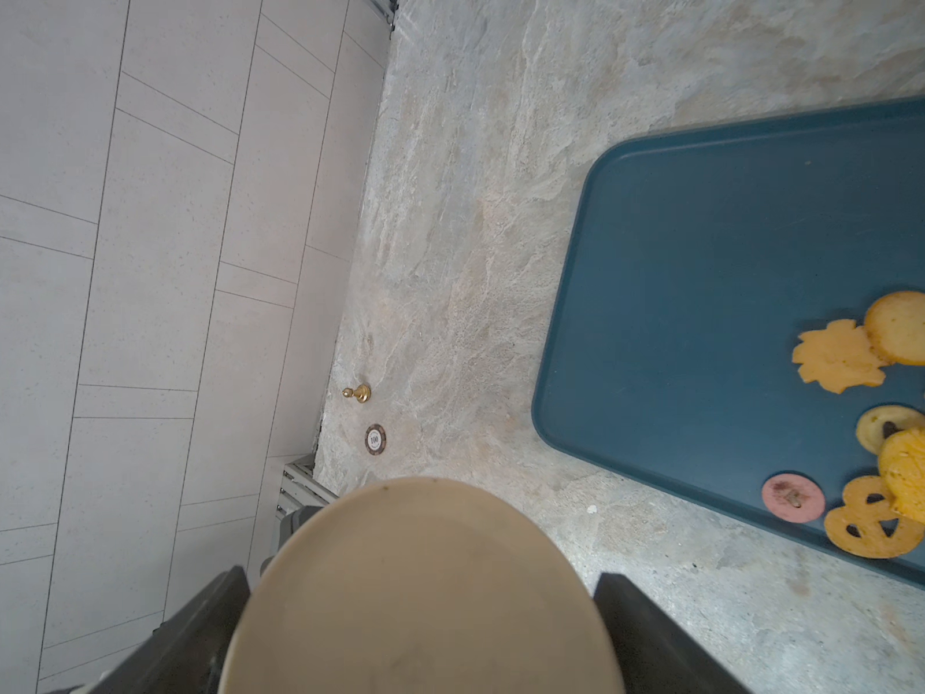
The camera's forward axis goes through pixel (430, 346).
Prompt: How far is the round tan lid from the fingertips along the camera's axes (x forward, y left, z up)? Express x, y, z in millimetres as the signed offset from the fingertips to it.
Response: [-14, -12, 5]

